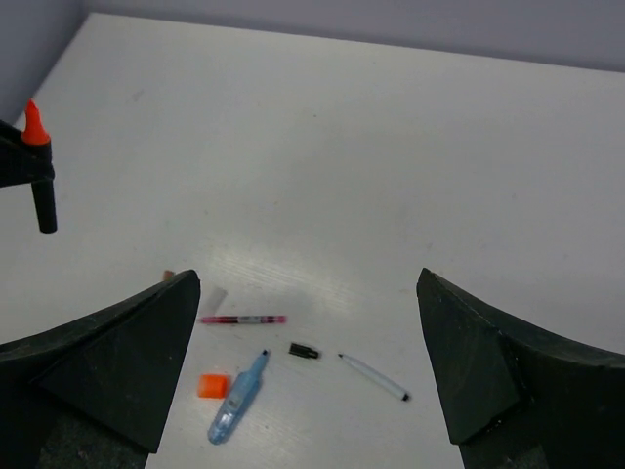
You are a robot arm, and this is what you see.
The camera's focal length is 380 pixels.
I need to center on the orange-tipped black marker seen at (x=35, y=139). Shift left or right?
left
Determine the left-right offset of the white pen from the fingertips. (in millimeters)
right by 68 millimeters
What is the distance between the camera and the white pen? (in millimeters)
roughly 426 millimeters
